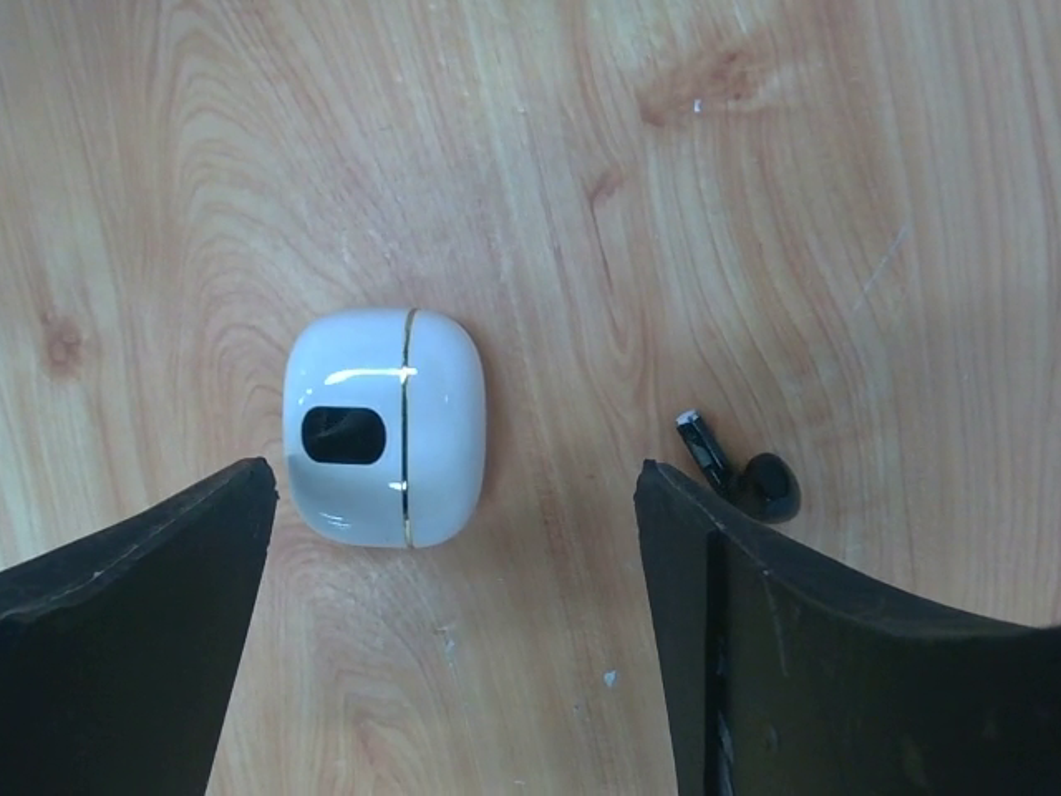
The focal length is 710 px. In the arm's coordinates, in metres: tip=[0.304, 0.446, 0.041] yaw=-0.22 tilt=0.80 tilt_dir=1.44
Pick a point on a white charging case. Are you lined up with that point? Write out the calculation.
White charging case: pixel (385, 382)
Going straight down, the gripper lands at: (446, 478)
Gap right in the picture ≈ -0.012 m
Gap up in the picture ≈ 0.021 m
Picture right, in the arm's axes = (cos(yaw), sin(yaw)) = (cos(-0.22), sin(-0.22)) = (0.976, -0.218)
Picture up, in the arm's axes = (-sin(yaw), cos(yaw)) = (0.218, 0.976)
Move = gap right * picture right + gap up * picture up = -0.012 * (0.976, -0.218) + 0.021 * (0.218, 0.976) = (-0.007, 0.023) m
Goal = tip + move = (0.304, 0.446) + (-0.007, 0.023) = (0.297, 0.469) m
Length of the move = sqrt((-0.007)^2 + 0.023^2) = 0.024 m
Lined up (within 0.02 m)? 0.024 >= 0.02, so no
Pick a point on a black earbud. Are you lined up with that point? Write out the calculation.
Black earbud: pixel (756, 488)
Going straight down, the gripper lands at: (446, 478)
Gap right in the picture ≈ 0.066 m
Gap up in the picture ≈ -0.003 m
Picture right, in the arm's axes = (cos(yaw), sin(yaw)) = (cos(-0.22), sin(-0.22)) = (0.976, -0.218)
Picture up, in the arm's axes = (-sin(yaw), cos(yaw)) = (0.218, 0.976)
Move = gap right * picture right + gap up * picture up = 0.066 * (0.976, -0.218) + (-0.003) * (0.218, 0.976) = (0.064, -0.017) m
Goal = tip + move = (0.304, 0.446) + (0.064, -0.017) = (0.368, 0.429) m
Length of the move = sqrt(0.064^2 + (-0.017)^2) = 0.066 m
Lined up (within 0.02 m)? 0.066 >= 0.02, so no
